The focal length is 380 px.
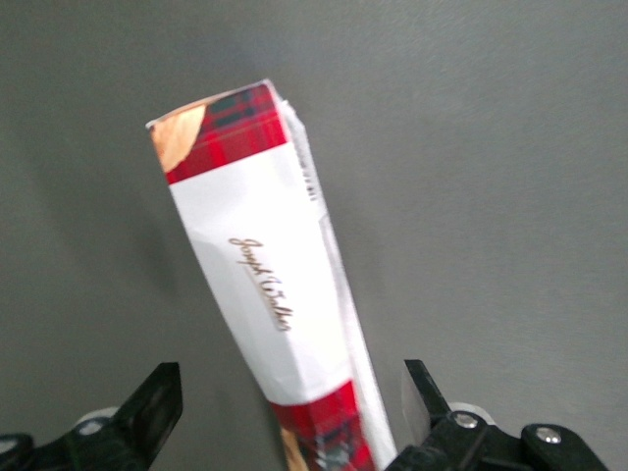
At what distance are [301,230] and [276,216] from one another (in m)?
0.010

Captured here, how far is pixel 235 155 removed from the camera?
123mm

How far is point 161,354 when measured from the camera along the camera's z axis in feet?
0.734

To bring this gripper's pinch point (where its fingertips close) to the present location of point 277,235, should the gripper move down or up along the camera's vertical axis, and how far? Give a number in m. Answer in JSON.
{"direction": "up", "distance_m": 0.054}

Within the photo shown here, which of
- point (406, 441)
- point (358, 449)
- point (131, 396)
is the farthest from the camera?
point (406, 441)

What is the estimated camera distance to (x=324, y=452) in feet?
0.484

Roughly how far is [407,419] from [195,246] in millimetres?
99

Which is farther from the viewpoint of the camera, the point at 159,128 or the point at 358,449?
the point at 358,449

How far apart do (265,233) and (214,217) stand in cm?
1.8

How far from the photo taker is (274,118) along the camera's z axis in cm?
12.3

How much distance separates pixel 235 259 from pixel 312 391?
56 millimetres

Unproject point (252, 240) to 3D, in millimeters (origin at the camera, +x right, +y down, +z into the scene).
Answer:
(-22, 0, 129)

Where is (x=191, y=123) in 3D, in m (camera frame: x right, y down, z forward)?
(-0.040, -0.038, 0.122)

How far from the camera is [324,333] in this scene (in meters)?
0.140

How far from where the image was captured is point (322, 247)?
0.455ft

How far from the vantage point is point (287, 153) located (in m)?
0.125

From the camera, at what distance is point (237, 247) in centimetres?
12.9

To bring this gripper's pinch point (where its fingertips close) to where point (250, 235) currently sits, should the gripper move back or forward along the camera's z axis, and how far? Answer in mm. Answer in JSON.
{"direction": "back", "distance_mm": 35}

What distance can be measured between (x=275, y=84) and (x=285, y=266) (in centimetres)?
10.5

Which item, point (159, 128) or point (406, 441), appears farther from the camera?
point (406, 441)

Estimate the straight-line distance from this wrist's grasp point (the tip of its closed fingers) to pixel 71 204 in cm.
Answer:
15.3

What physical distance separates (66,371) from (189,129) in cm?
19.6

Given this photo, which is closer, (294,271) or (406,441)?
(294,271)

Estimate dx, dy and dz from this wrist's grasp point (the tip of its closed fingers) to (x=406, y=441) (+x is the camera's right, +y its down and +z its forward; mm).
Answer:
(64, 62, 53)

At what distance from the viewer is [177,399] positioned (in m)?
0.145

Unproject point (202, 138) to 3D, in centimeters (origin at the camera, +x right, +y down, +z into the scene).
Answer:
(-3.7, -3.3, 12.3)

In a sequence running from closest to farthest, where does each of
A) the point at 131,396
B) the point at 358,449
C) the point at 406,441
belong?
the point at 131,396, the point at 358,449, the point at 406,441
